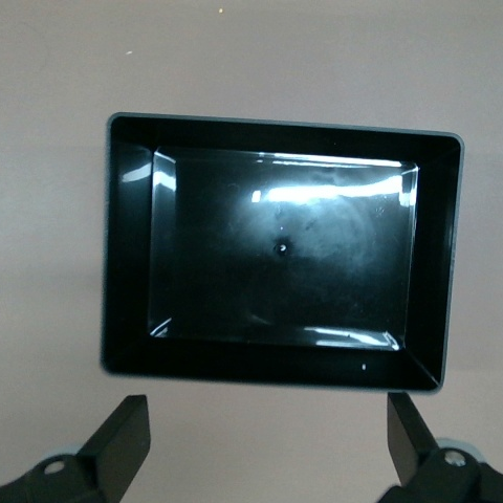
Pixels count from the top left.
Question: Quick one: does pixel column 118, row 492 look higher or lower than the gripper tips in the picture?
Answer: lower

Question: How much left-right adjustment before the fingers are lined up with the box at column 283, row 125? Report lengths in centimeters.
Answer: 0.3 cm right

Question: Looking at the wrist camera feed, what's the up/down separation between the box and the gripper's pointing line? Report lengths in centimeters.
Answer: 14.8 cm up

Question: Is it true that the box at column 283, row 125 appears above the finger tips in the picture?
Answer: yes

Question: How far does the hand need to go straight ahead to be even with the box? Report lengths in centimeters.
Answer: 20.7 cm

